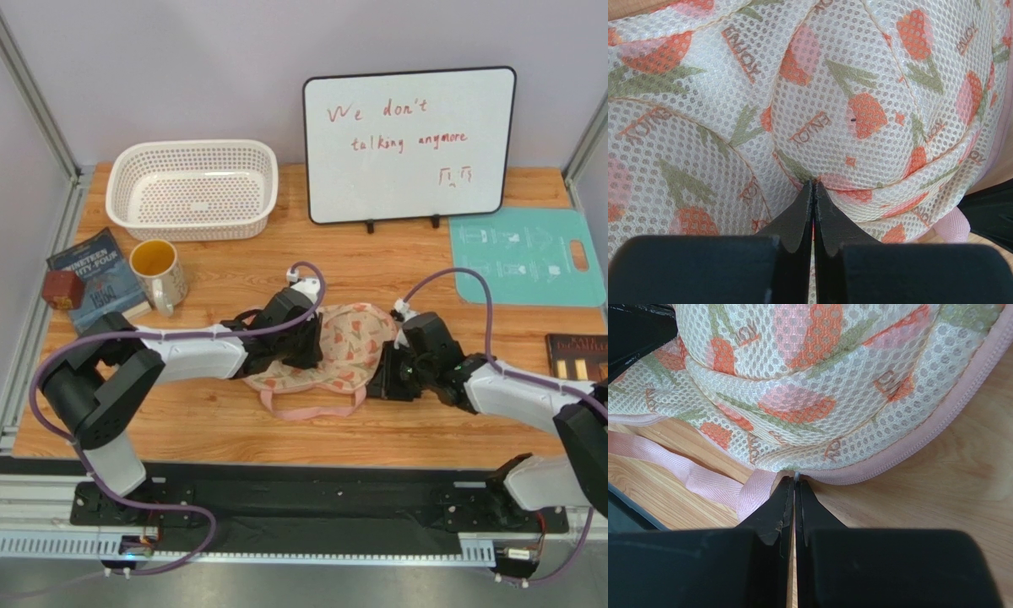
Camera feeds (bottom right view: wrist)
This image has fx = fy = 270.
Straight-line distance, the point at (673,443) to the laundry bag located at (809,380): 15.0 cm.
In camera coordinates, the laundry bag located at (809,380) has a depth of 10.0 cm.
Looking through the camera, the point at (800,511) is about 9.8 cm away.
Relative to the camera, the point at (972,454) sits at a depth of 10.5 cm.
